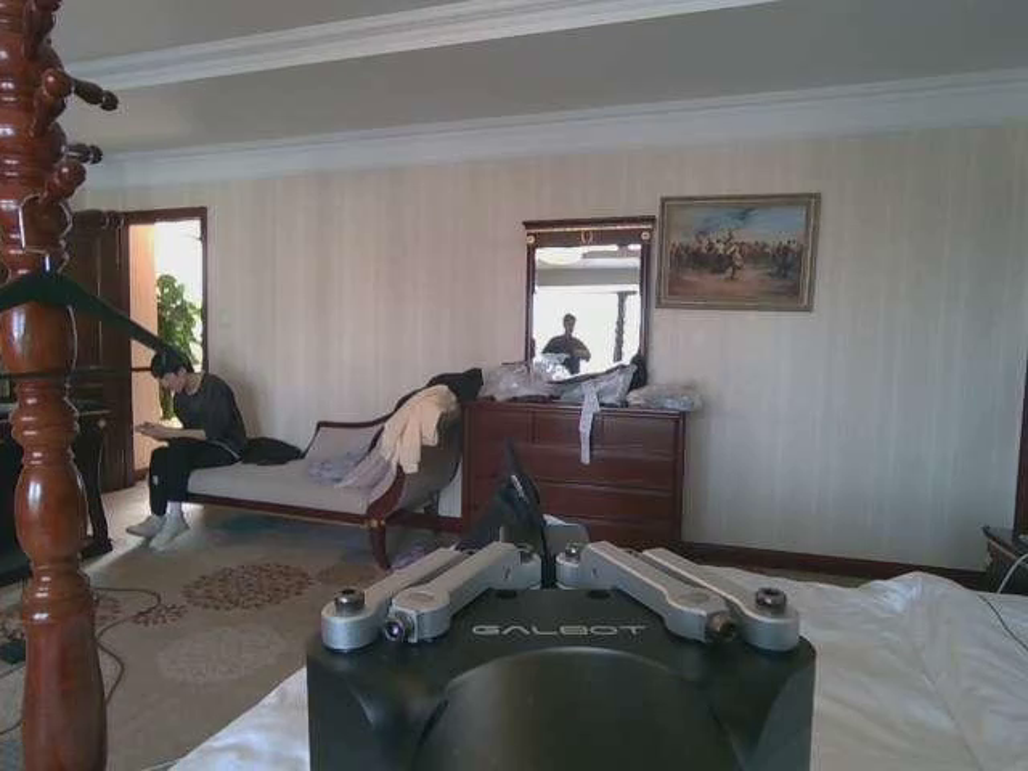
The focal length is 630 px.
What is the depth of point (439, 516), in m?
4.011
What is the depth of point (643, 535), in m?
3.168
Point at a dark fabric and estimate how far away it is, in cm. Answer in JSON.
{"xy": [209, 410], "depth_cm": 381.3}
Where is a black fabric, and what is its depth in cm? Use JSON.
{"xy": [265, 450], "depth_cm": 416.9}
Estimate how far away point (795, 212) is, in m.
3.298
